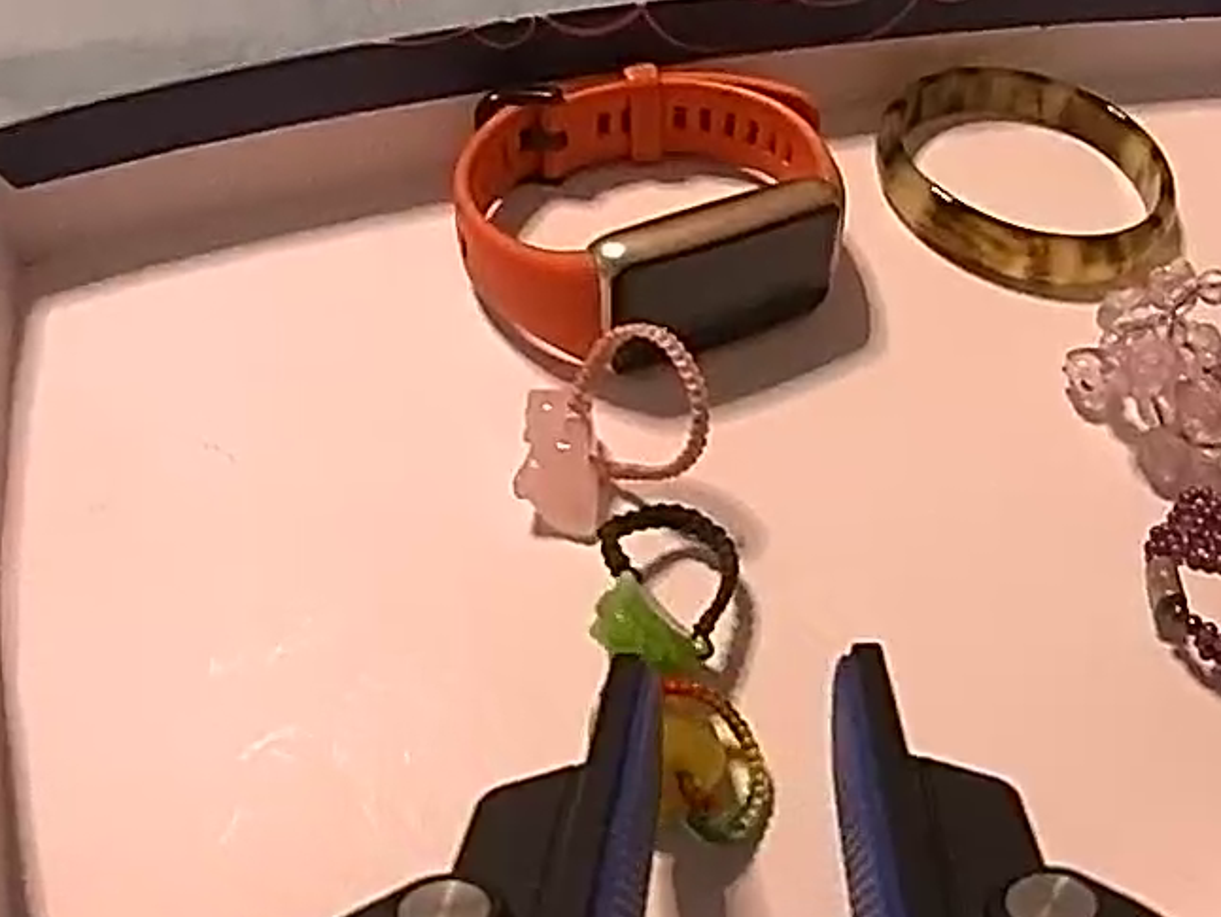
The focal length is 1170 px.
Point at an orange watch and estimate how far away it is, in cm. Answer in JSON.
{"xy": [745, 265], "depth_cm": 18.1}
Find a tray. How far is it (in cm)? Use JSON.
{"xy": [220, 615], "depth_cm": 15.0}
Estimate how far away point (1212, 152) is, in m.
0.25
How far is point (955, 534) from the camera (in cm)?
17.2
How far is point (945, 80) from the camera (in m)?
0.24
